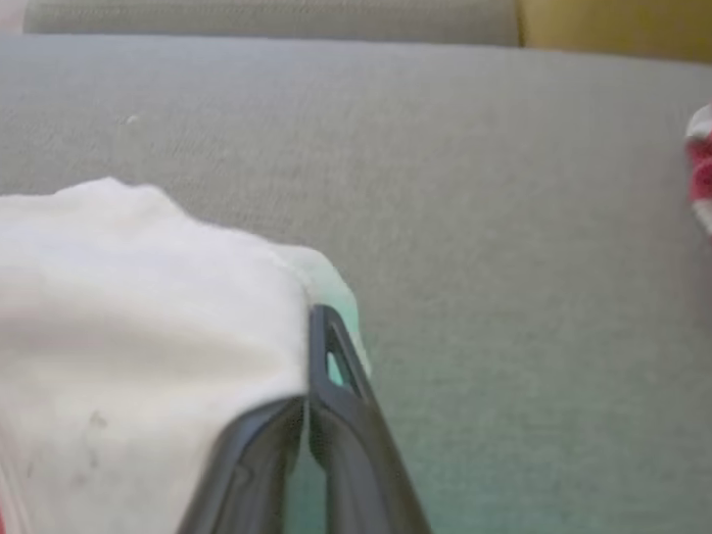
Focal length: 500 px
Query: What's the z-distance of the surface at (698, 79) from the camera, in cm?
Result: Close to 34.3 centimeters.
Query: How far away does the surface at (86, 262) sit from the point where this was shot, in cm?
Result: Roughly 12.3 centimeters.
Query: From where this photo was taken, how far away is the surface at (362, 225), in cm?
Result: 21.6 centimeters, roughly.
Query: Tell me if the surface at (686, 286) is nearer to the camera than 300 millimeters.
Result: Yes
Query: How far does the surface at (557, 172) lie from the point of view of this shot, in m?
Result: The camera is 0.248 meters from the surface at (557, 172).
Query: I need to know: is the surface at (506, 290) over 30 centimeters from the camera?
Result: No
